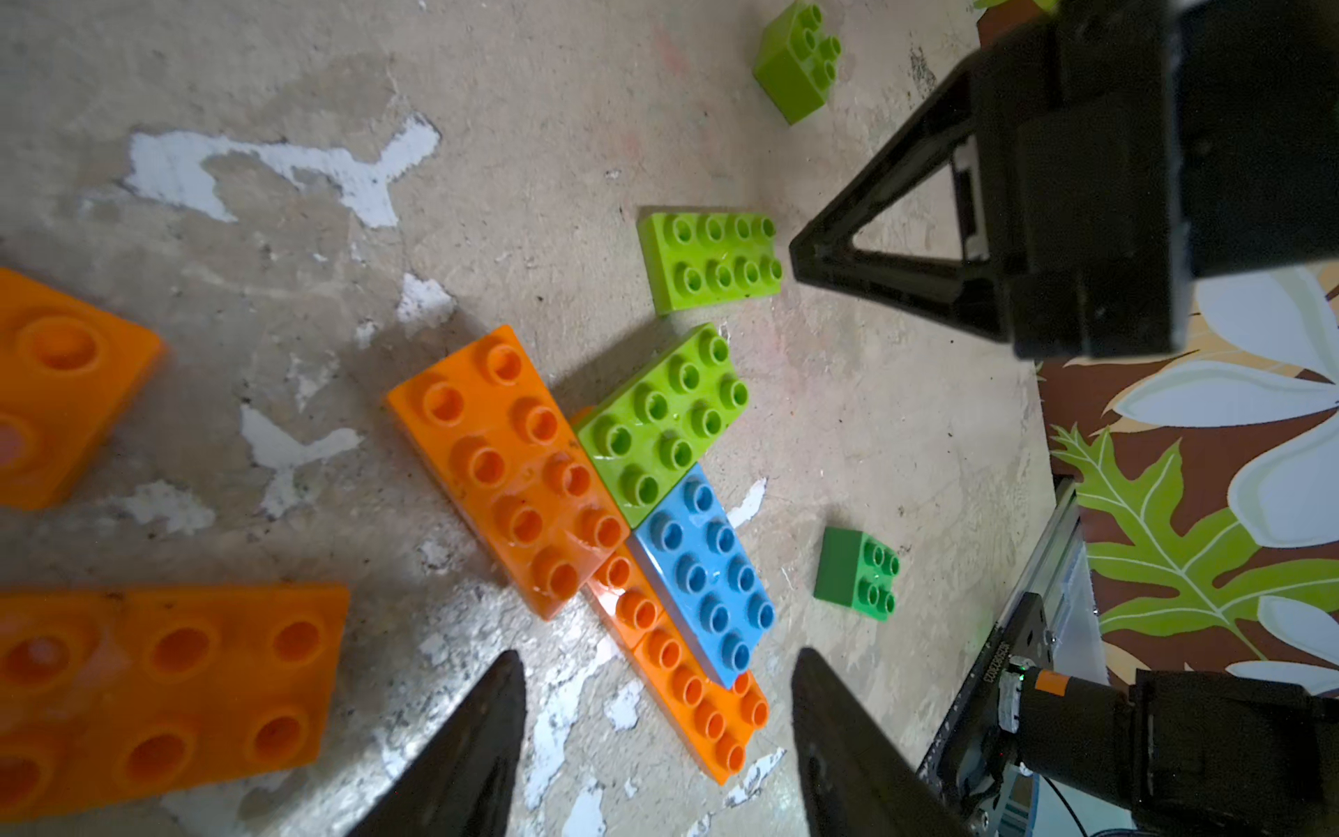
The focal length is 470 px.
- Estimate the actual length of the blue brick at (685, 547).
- 6.2 cm.
